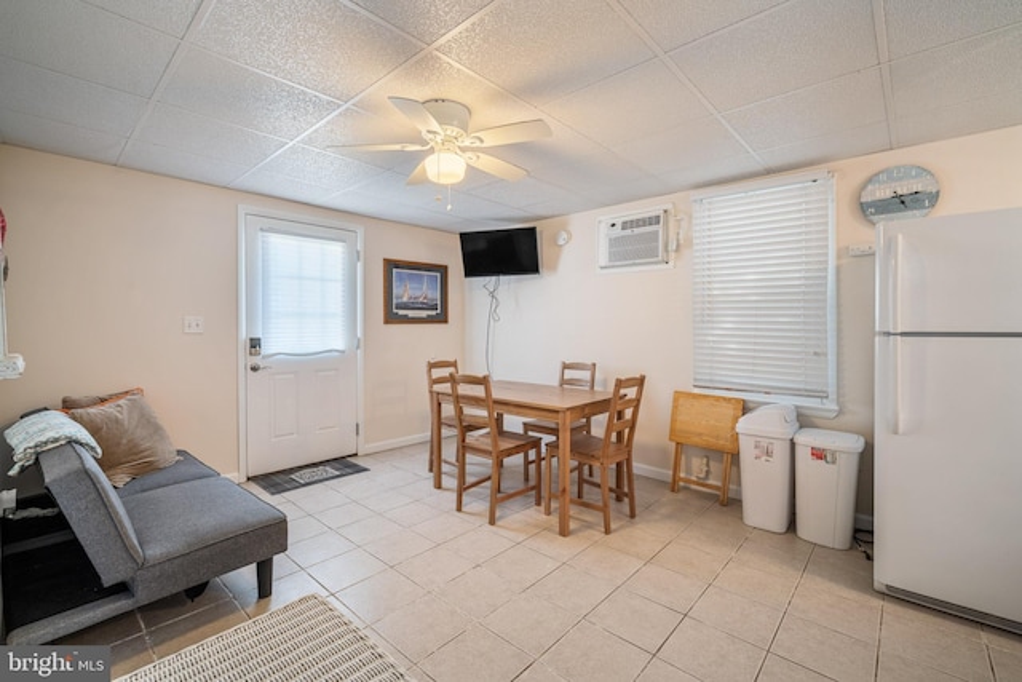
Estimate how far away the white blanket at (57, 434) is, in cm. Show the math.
Endpoints: (7, 471), (102, 451)
True size ≈ 38.8 cm
Size in pixels = √((102 - 7)² + (471 - 451)²) = 97 px
Focal length ≈ 440 px
Distance from the camera = focal length × true size / size in pixels = 440 × 38.8 / 97 = 176.0 cm
